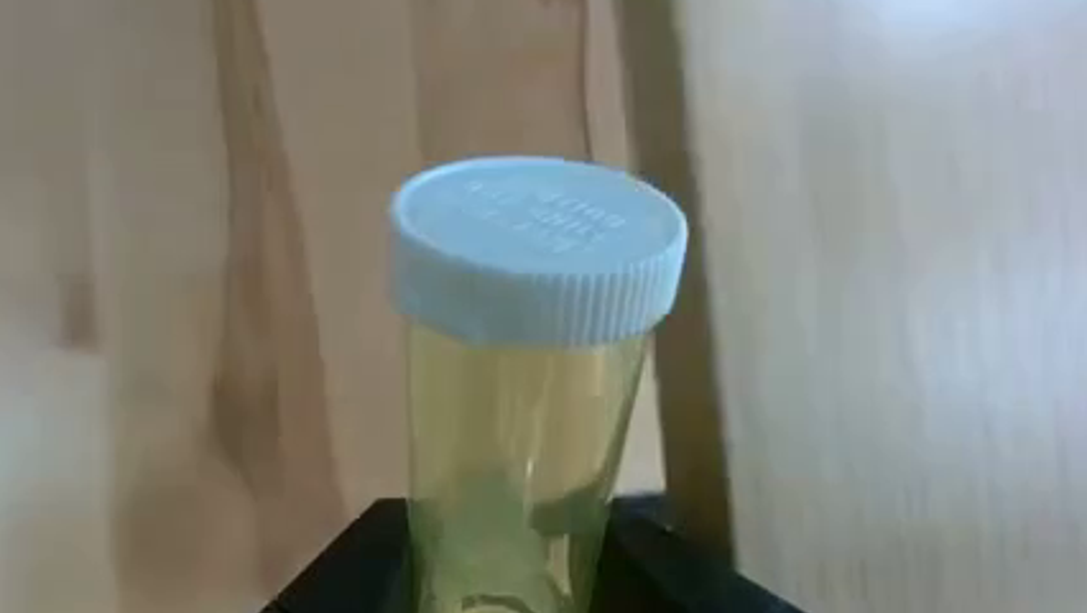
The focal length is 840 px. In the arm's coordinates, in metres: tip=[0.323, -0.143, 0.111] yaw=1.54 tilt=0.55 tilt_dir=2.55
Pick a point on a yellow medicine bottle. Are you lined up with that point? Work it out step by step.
Yellow medicine bottle: at (524, 445)
Spot straight below the gripper: (339, 509)
Offset right in the image ≈ -0.012 m, after correcting for the viewing angle (in raw pixels, the point is right of the landing spot)
Offset up in the image ≈ 0.011 m
Image right, in the arm's axes = (cos(yaw), sin(yaw)) = (cos(1.54), sin(1.54)) = (0.031, 1.000)
Image up, in the arm's axes = (-sin(yaw), cos(yaw)) = (-1.000, 0.031)
Move = offset right × image right + offset up × image up = -0.012 × (0.031, 1.000) + 0.011 × (-1.000, 0.031) = (-0.011, -0.012) m
Target = tip + move = (0.323, -0.143) + (-0.011, -0.012) = (0.312, -0.155) m
Length of the move = √((-0.011)² + (-0.012)²) = 0.016 m
Lined up (within 0.02 m)? 0.016 < 0.02, so yes
